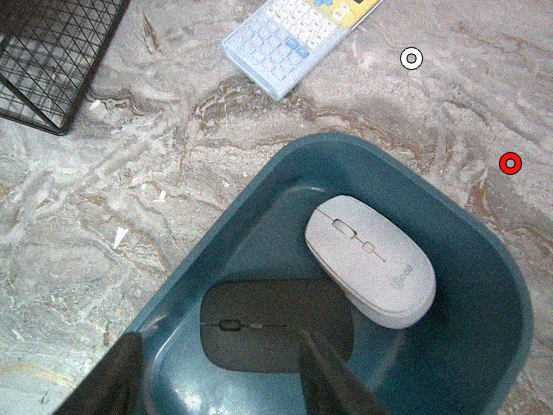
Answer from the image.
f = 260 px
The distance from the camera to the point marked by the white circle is 11 inches.
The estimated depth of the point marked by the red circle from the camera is 11 inches.
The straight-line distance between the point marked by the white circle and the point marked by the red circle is 5 inches.
